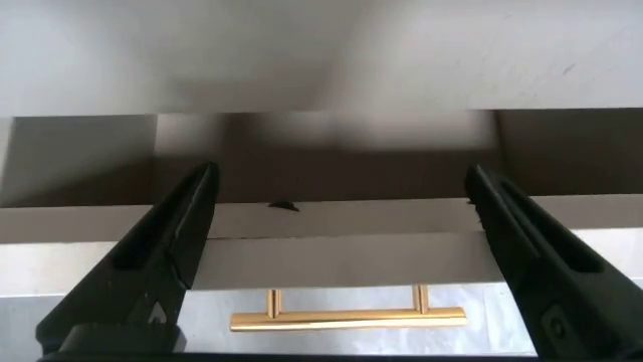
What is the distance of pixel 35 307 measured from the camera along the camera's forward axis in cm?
59.5

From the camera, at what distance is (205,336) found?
57.5cm
